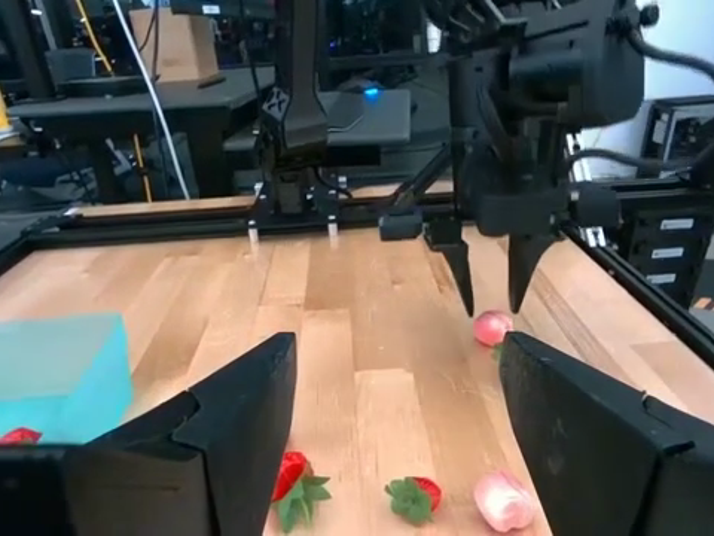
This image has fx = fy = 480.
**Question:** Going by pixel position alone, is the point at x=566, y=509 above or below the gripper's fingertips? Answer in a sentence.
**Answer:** In the image, the point at x=566, y=509 is below the gripper's fingertips.

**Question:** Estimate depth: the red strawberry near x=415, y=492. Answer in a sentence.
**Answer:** Along the camera's viewing axis, the red strawberry near x=415, y=492 is 26.6 centimeters out.

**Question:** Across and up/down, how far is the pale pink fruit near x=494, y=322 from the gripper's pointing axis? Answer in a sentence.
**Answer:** The sideways and vertical offset from the gripper's axis to the pale pink fruit near x=494, y=322 is 10.4 centimeters to the right and 12.3 centimeters down.

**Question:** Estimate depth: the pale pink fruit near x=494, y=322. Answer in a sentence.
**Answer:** Along the camera's viewing axis, the pale pink fruit near x=494, y=322 is 40.8 centimeters out.

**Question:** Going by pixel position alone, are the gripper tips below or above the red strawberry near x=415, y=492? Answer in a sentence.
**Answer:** In the image, the gripper tips are above the red strawberry near x=415, y=492.

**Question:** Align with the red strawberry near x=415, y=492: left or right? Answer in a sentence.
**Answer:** To line up with the red strawberry near x=415, y=492, the gripper must shift right.

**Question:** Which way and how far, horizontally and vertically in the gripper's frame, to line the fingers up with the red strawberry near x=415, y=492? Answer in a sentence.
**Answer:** Aligning the claw with the red strawberry near x=415, y=492 in gripper coordinates takes 2.1 centimeters to the right and 14.9 centimeters down.

